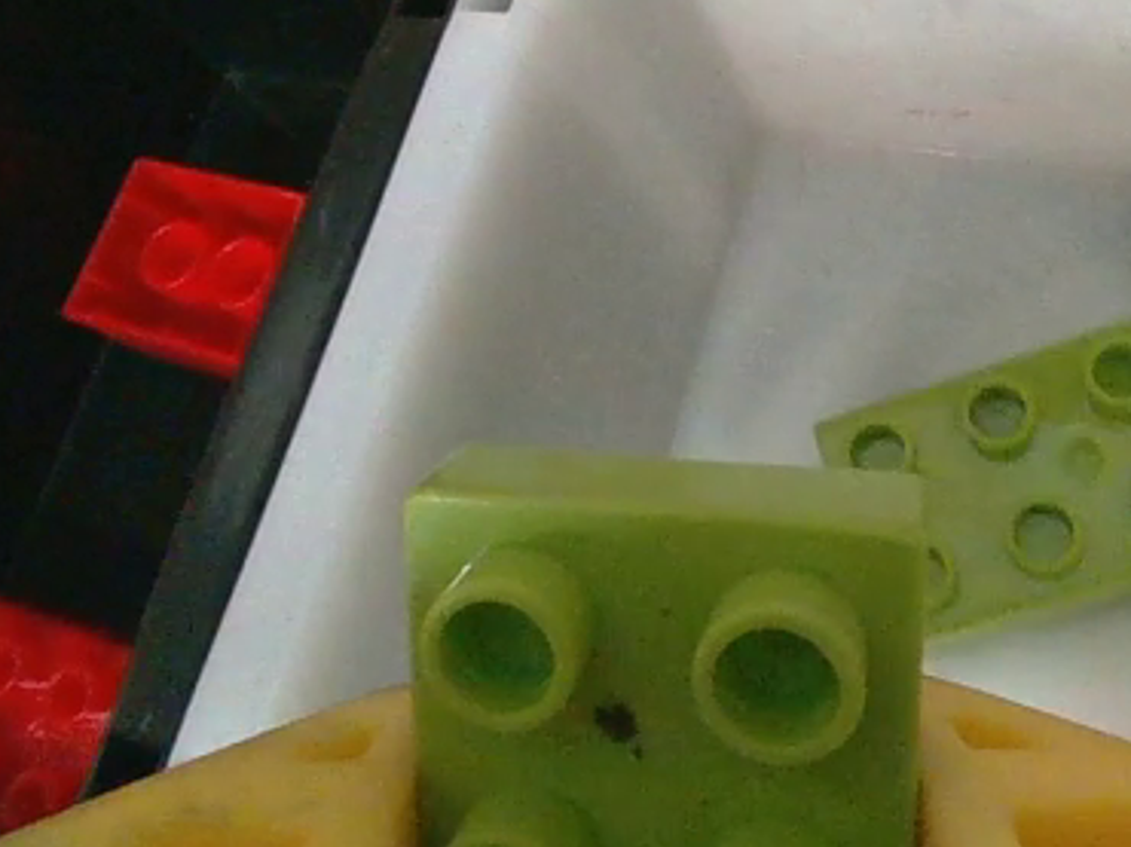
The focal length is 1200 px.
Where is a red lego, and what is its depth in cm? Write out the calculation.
Location: (184, 261)
Endpoints: (147, 350), (215, 176)
Apparent size = √((215 − 147)² + (350 − 176)²) = 187 px
Actual size ≈ 3.2 cm
Distance from the camera = focal length × actual size ÷ apparent size = 1200 × 3.2 ÷ 187 = 20.5 cm
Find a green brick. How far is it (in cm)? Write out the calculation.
Location: (667, 655)
Endpoints: (420, 735), (915, 735)
Apparent size = 915 − 420 = 495 px
Actual size ≈ 3.0 cm
Distance from the camera = focal length × actual size ÷ apparent size = 1200 × 3.0 ÷ 495 = 7.3 cm
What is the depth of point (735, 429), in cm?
18.5
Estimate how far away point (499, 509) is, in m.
0.071
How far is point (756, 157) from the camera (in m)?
0.198
